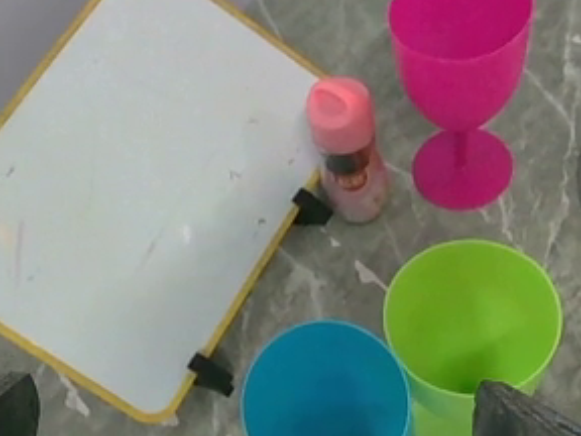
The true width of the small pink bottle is 36 millimetres.
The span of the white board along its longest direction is 296 millimetres.
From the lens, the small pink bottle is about 494 millimetres away.
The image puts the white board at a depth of 552 millimetres.
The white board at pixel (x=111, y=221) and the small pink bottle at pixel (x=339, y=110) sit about 176 millimetres from each other.
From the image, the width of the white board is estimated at 207 millimetres.
